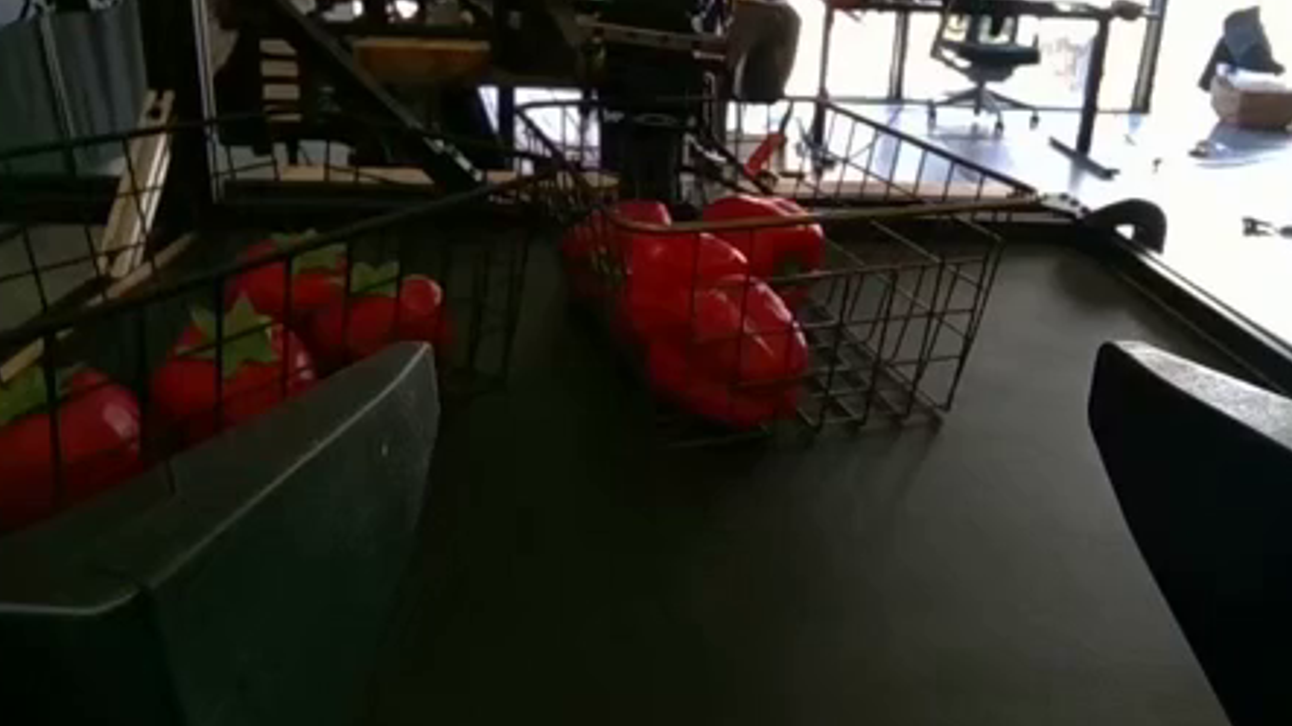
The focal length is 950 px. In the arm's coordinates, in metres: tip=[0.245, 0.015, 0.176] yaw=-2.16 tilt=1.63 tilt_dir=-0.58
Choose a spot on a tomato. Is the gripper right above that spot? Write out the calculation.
Tomato: at (24, 485)
Where the gripper would land: below the image
Error right in the image ≈ -0.253 m
Error up in the image ≈ 0.204 m
Image right, in the arm's axes = (cos(yaw), sin(yaw)) = (cos(-2.16), sin(-2.16)) = (-0.556, -0.831)
Image up, in the arm's axes = (-sin(yaw), cos(yaw)) = (0.831, -0.556)
Move = error right × image right + error up × image up = -0.253 × (-0.556, -0.831) + 0.204 × (0.831, -0.556) = (0.310, 0.097) m
New position = tip + move = (0.245, 0.015) + (0.310, 0.097) = (0.555, 0.112) m
Length of the move = √(0.310² + 0.097²) = 0.325 m
Lined up (within 0.02 m)? 0.325 ≥ 0.02, so no
